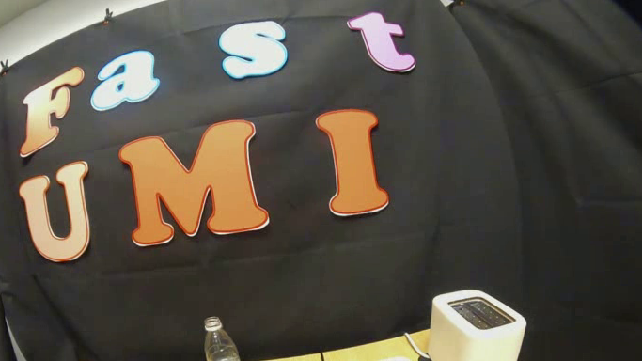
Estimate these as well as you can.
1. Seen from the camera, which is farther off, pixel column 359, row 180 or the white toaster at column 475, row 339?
Pixel column 359, row 180.
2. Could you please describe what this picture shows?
Colourful letters spelling "Fast UMI" hang on a black cloth backdrop, with a clear bottle and a white box-like device with a dark top below them.
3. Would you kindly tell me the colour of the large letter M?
The large letter M is orange.
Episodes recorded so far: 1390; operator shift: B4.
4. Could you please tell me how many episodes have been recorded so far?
1390 episodes.
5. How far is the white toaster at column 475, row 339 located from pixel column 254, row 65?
842 mm.
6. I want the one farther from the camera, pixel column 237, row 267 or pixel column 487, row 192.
Pixel column 487, row 192.
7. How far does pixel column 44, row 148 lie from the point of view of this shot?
602 mm.
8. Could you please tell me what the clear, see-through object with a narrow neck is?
It is a clear bottle.
